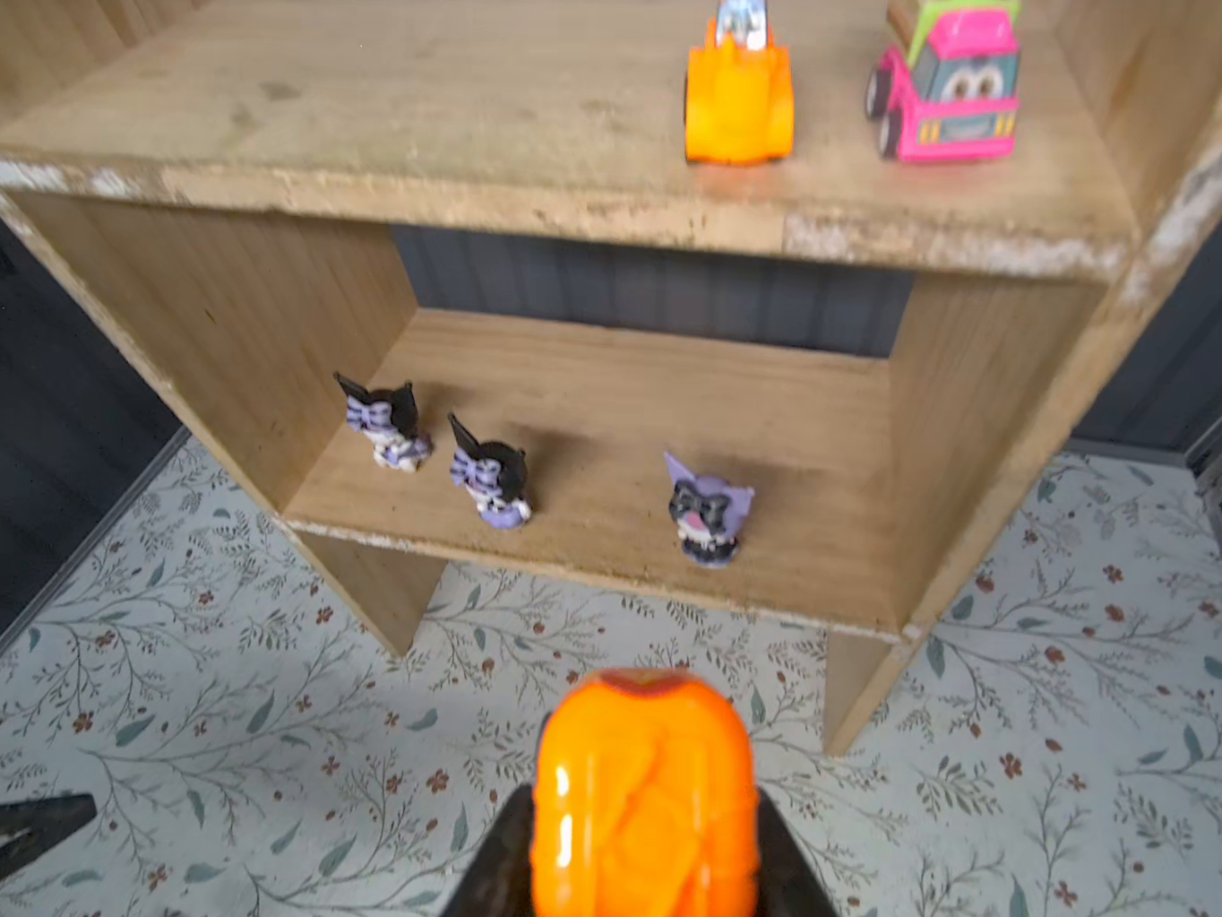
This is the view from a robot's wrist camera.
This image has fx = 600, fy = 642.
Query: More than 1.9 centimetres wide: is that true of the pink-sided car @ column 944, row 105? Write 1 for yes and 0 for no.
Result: 1
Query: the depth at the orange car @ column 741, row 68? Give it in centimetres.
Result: 15.9 centimetres or so.
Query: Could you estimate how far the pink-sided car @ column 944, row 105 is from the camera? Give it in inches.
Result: Estimated at 6.1 inches.
